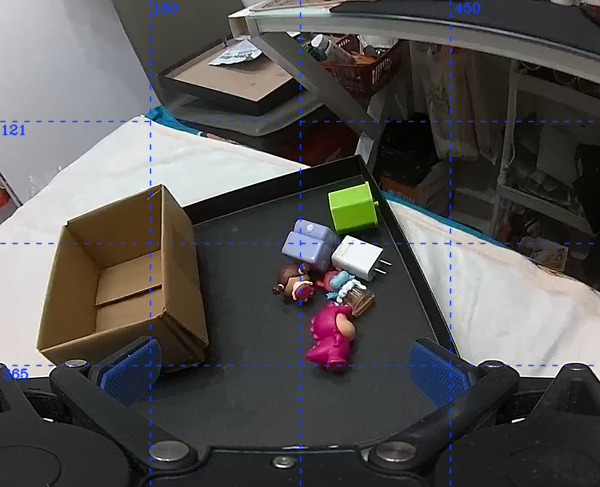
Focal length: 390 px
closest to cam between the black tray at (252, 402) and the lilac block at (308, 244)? Looks like the black tray.
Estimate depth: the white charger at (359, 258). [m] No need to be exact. It's 0.39 metres away.
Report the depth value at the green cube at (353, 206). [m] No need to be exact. Somewhere near 0.41 metres.
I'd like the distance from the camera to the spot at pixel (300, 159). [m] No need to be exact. Looks like 0.84 metres.
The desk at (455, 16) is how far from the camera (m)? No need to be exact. The desk at (455, 16) sits about 0.31 metres away.
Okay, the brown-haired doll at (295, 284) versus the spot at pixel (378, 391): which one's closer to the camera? I'd say the spot at pixel (378, 391).
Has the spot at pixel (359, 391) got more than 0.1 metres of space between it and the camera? yep
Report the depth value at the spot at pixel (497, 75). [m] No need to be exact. 0.59 metres, roughly.
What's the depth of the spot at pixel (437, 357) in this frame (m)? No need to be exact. It's 0.11 metres away.
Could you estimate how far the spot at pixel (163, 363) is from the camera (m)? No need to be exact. The spot at pixel (163, 363) sits about 0.34 metres away.
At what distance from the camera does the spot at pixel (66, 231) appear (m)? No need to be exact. The depth is 0.42 metres.
